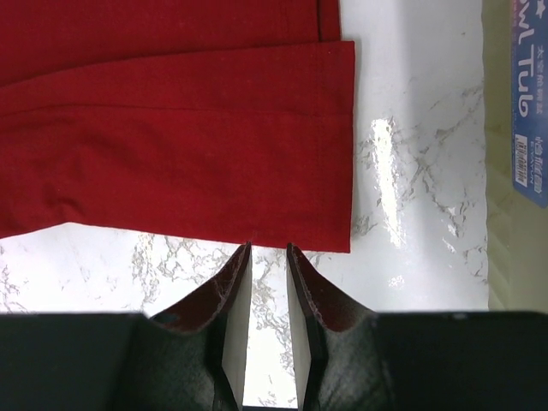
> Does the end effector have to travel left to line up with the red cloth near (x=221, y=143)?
yes
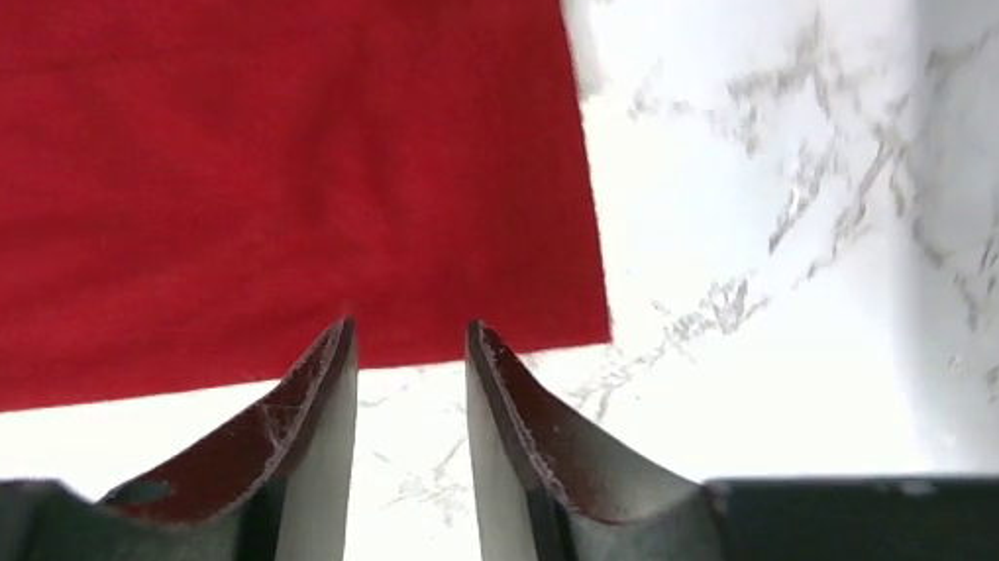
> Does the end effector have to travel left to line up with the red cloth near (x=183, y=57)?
yes
